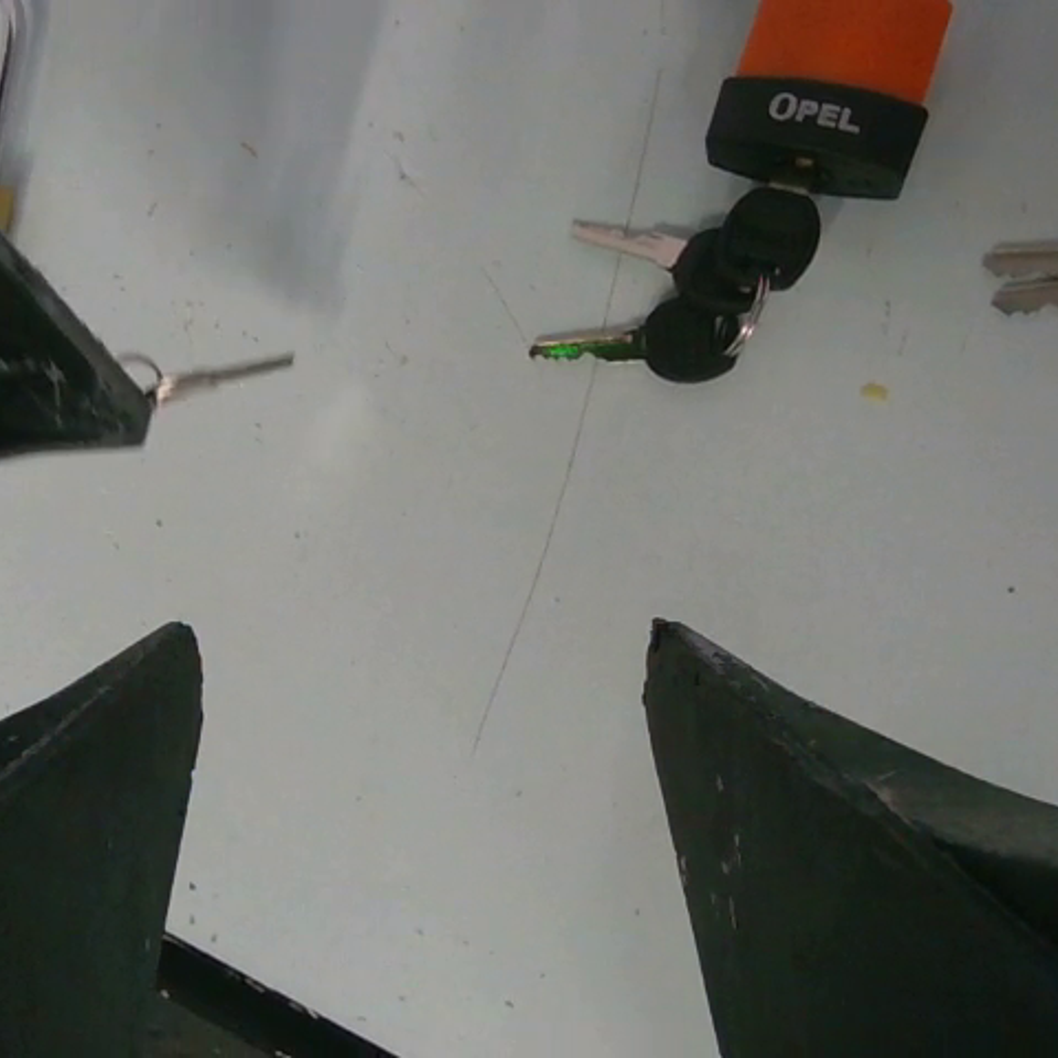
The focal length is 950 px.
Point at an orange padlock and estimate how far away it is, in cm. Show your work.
Pixel: (818, 122)
Edge pixels: (740, 65), (924, 107)
Size in pixels = sqrt((924 - 740)**2 + (107 - 65)**2) = 189 px
Real size ~ 4.2 cm
Distance from the camera = focal length * real size / size in pixels = 950 * 4.2 / 189 = 21.1 cm
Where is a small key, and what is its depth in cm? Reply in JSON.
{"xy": [675, 342], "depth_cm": 23.9}
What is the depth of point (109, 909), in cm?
10.3
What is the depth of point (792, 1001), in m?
0.090
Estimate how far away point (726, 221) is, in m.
0.226
